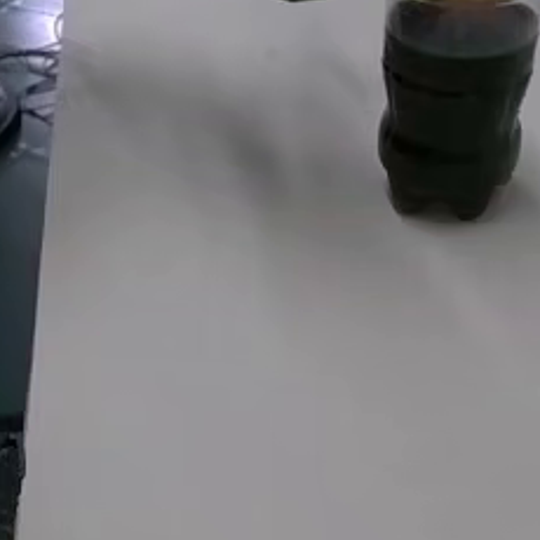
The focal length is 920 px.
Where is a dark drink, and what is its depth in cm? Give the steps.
Location: (456, 57)
Edges: (387, 96), (517, 114)
Apparent size = √((517 - 387)² + (114 - 96)²) = 131 px
True size ≈ 5.0 cm
Distance = focal length × true size / apparent size = 920 × 5.0 / 131 = 35.1 cm
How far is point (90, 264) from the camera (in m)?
0.390
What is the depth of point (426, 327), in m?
0.351
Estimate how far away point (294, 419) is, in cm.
32.5
